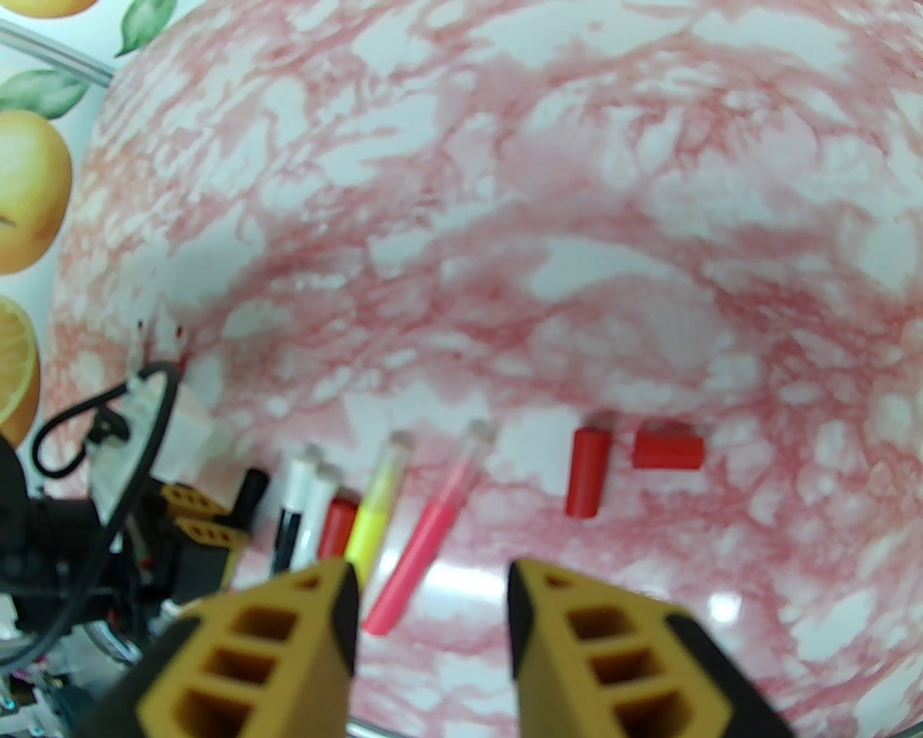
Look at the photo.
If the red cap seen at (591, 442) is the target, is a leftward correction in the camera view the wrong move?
yes
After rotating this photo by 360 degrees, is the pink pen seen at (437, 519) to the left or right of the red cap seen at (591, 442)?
left
